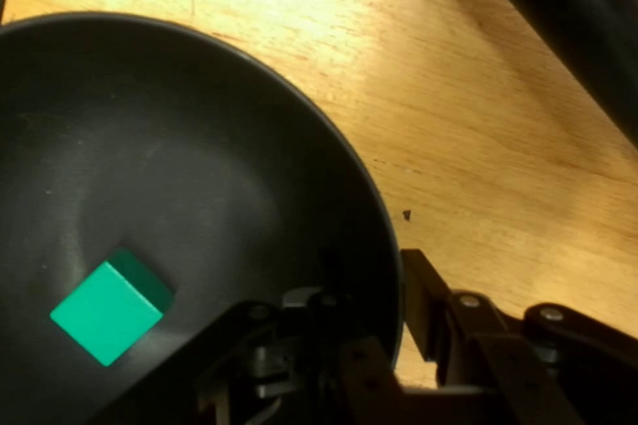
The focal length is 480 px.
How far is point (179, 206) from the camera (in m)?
0.195
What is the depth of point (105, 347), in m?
0.188
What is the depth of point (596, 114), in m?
0.190
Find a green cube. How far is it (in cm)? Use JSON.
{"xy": [108, 313], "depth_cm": 18.5}
